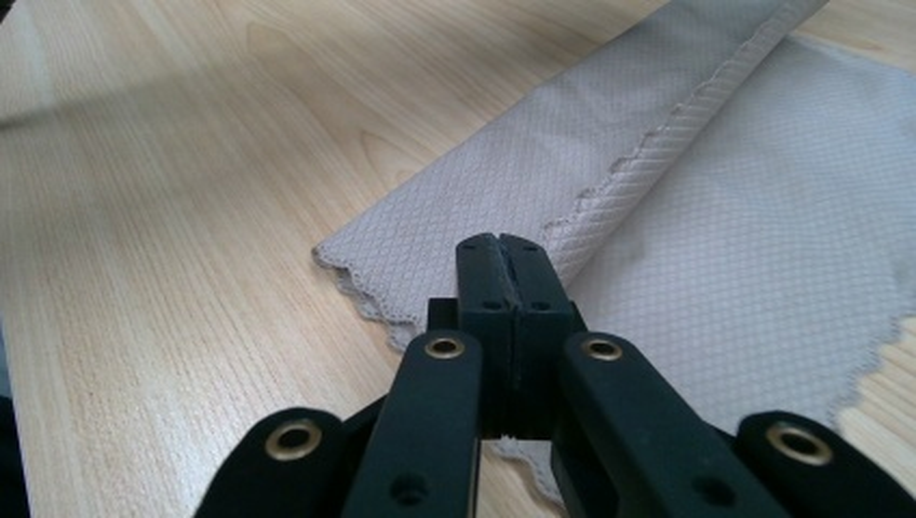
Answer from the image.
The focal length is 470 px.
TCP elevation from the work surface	3.3 centimetres
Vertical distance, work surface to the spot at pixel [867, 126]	0.0 centimetres
